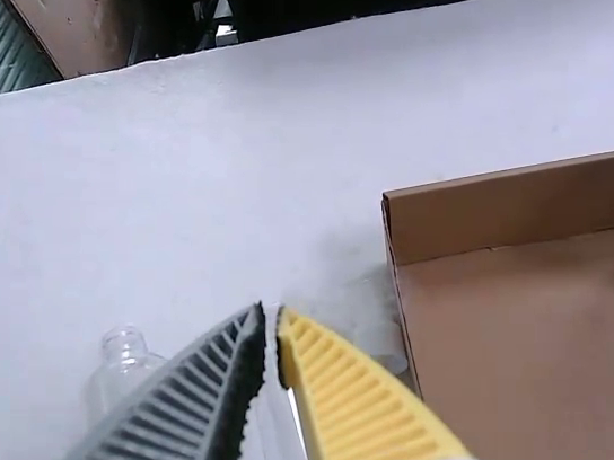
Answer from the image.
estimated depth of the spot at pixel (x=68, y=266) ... 0.315m
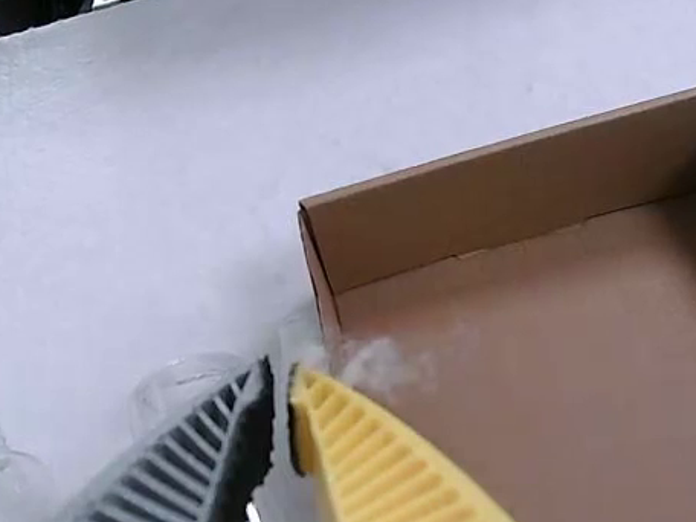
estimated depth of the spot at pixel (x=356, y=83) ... 0.363m
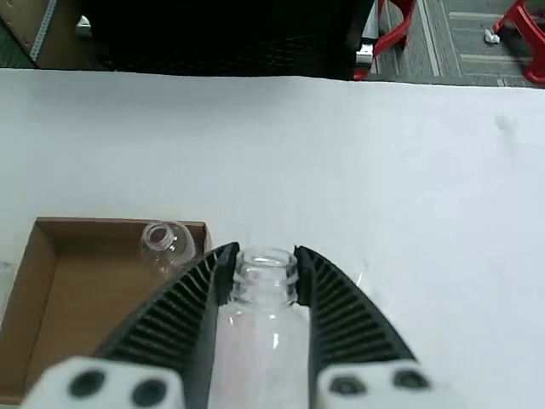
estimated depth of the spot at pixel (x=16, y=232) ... 0.390m
